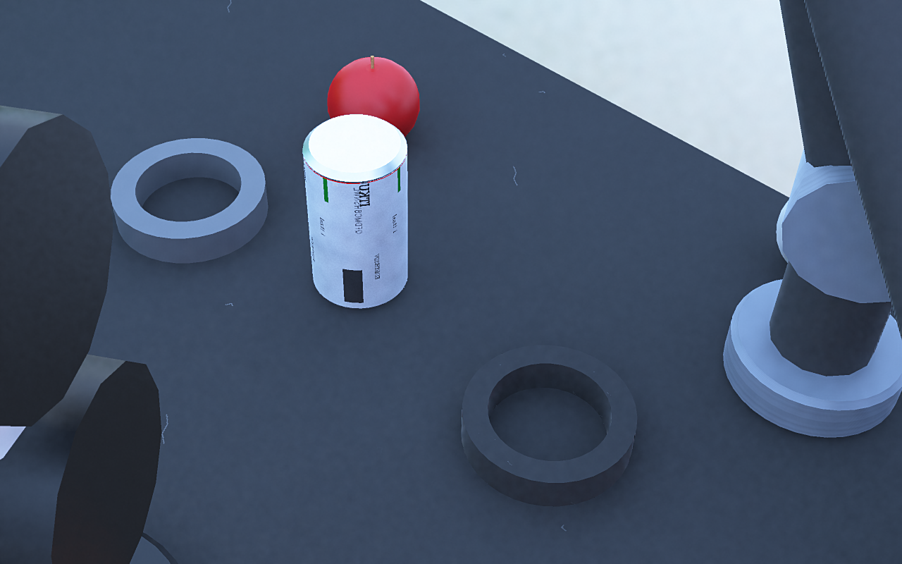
Taking depth into account, what's the distance between point <96, 342> and the can at <357, 210>? Just about 20.0cm.
Does the can at <357, 210> appear deeper in the image than point <853, 55>? Yes.
Who's closer to the camera, point <762, 288> or point <843, 244>? Point <843, 244> is the nearer one.
Looking at this photo, what's the depth of point <114, 297>? Its depth is about 83.8cm.
How far does the camera sit from point <645, 37>? It's roughly 141.3cm from the lens.
What's the depth of point <96, 342> in this frame? Roughly 80.9cm.
Estimate the distance between the camera and point <822, 401>. I'd say 74.3cm.
